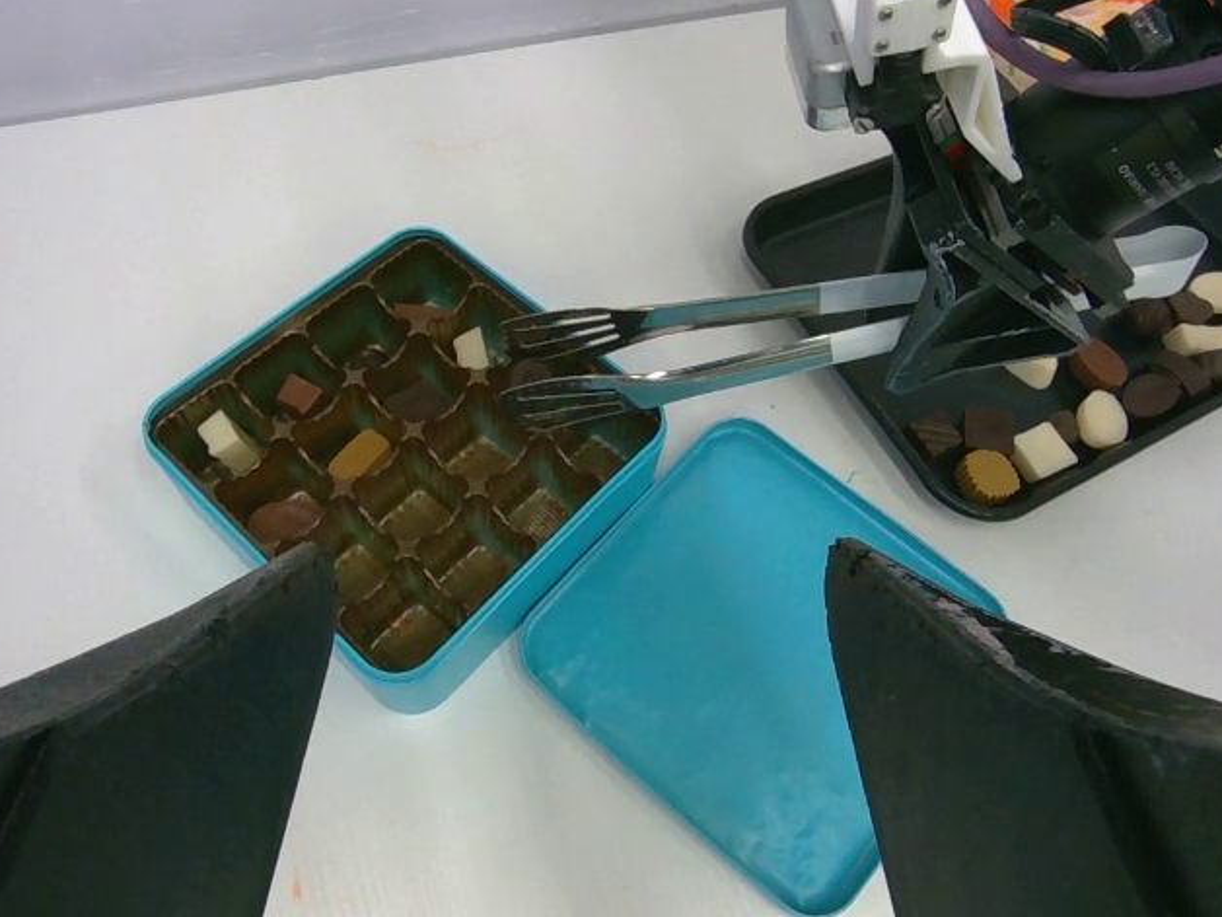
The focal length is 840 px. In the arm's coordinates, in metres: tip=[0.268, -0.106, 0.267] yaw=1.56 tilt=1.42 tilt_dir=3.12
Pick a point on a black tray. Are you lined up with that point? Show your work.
Black tray: at (814, 234)
Where the gripper would land if it went straight down: (552, 794)
Error right in the image: about 0.163 m
Error up in the image: about 0.338 m
Image right, in the arm's axes = (cos(yaw), sin(yaw)) = (cos(1.56), sin(1.56)) = (0.011, 1.000)
Image up, in the arm's axes = (-sin(yaw), cos(yaw)) = (-1.000, 0.011)
Move = error right * image right + error up * image up = 0.163 * (0.011, 1.000) + 0.338 * (-1.000, 0.011) = (-0.336, 0.167) m
Goal = tip + move = (0.268, -0.106) + (-0.336, 0.167) = (-0.068, 0.061) m
Distance to move = sqrt((-0.336)^2 + 0.167^2) = 0.375 m
Lined up (within 0.02 m)? 0.375 >= 0.02, so no
